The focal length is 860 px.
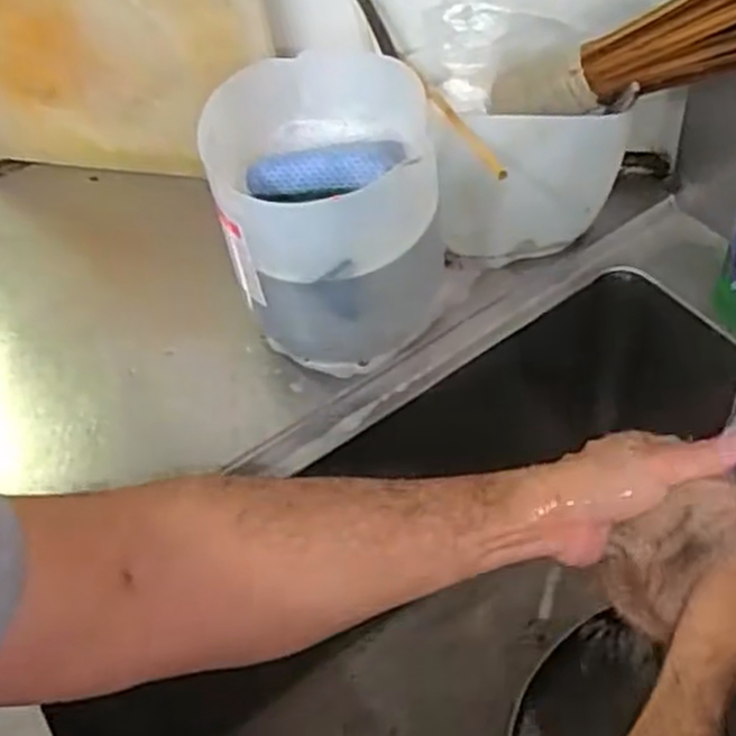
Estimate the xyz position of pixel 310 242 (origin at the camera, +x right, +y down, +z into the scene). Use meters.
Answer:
(-0.033, -0.078, 0.540)

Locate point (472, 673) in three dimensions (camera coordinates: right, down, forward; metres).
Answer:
(0.102, 0.283, 0.815)

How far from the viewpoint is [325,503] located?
0.425 meters

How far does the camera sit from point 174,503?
0.398 m

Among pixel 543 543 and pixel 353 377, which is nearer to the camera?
pixel 543 543

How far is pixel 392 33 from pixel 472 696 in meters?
0.588

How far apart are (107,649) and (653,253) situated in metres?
0.526

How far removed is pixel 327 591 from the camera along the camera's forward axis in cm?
41.1

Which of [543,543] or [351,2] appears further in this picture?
[351,2]

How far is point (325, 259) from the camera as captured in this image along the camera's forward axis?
54.9 centimetres

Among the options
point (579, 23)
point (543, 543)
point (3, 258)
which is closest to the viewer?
point (543, 543)

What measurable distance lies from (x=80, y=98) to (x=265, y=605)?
54.8cm

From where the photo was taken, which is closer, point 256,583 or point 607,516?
point 256,583

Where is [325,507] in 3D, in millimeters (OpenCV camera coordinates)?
(-17, 65, 423)

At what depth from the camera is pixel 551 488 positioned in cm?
46.3

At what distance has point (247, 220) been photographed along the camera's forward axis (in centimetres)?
54.2

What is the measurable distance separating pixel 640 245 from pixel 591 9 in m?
0.200

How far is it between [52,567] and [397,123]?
39.2 cm

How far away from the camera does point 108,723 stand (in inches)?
31.56

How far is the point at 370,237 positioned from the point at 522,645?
474 millimetres

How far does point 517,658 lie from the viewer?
2.704ft

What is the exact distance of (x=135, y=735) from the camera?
0.799m

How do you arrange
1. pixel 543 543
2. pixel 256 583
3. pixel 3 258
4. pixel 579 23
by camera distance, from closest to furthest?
1. pixel 256 583
2. pixel 543 543
3. pixel 579 23
4. pixel 3 258
